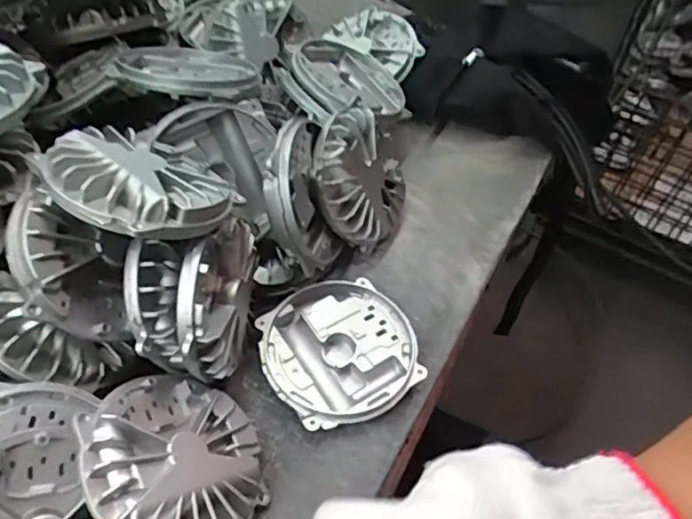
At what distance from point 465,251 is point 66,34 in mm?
383

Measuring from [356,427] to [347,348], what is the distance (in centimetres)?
5.9

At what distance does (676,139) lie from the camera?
4.190 ft

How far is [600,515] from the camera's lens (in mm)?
238

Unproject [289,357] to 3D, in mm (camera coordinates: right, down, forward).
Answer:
(-40, 69, 422)

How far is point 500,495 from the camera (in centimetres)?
23.8

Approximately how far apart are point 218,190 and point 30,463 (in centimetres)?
18.3

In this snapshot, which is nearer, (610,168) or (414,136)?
(414,136)

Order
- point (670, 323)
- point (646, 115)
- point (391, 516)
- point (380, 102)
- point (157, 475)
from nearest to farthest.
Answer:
point (391, 516) → point (157, 475) → point (380, 102) → point (646, 115) → point (670, 323)

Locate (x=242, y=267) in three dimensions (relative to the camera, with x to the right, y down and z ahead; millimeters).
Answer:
(-70, 6, 403)

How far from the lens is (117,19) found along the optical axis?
51.0cm

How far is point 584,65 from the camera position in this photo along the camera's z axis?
0.597 m

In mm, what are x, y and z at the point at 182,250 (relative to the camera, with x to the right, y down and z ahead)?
(-98, -6, 361)

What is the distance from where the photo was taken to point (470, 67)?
594mm

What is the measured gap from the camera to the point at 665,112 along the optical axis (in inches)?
50.51

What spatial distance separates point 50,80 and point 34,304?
0.244 metres

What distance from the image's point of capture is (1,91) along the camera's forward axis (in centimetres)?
32.5

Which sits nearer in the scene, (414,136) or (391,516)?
(391,516)

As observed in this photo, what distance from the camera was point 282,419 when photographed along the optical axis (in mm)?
416

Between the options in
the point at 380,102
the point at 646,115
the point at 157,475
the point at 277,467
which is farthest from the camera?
the point at 646,115

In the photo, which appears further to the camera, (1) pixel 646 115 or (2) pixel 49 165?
(1) pixel 646 115

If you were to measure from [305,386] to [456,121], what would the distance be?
33.2 cm

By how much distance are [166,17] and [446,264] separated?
40.8 centimetres
